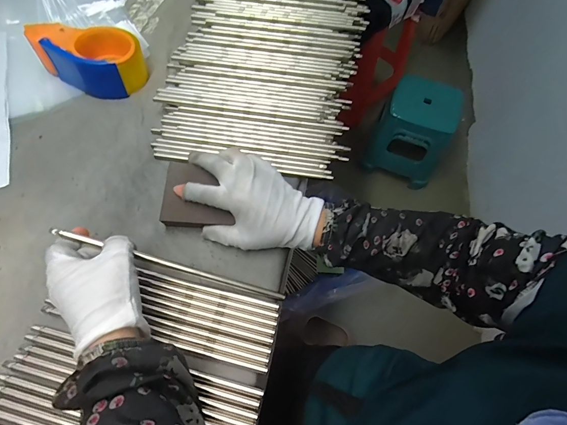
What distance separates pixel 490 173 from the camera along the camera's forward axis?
1041 mm

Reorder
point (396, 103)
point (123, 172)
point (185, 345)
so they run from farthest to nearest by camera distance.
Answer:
point (396, 103) → point (123, 172) → point (185, 345)

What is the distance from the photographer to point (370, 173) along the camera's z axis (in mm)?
1327

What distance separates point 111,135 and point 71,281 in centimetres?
24.4

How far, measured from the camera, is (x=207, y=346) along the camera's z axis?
291 millimetres

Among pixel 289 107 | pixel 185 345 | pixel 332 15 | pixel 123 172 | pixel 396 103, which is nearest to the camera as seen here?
pixel 185 345

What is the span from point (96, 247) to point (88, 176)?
13.7 cm

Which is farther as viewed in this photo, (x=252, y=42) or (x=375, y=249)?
(x=252, y=42)

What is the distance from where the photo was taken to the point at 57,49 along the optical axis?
40.2 cm

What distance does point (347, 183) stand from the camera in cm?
137.3

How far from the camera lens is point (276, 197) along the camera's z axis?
12.57 inches

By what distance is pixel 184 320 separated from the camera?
30.1 cm

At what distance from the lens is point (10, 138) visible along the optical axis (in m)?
0.404

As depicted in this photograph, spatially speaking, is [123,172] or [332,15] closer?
[123,172]

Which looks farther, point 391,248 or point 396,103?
point 396,103

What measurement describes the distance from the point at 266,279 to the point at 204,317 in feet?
0.237

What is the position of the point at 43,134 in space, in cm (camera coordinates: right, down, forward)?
(-31.6, -10.3, 40.9)

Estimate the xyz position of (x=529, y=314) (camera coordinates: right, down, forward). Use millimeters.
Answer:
(186, 78, 236)

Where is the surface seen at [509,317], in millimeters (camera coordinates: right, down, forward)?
(184, 85, 253)

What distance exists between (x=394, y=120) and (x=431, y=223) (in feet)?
3.051

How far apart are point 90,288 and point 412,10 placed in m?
1.374

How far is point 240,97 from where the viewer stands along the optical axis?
0.427 meters

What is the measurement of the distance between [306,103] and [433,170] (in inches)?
38.77
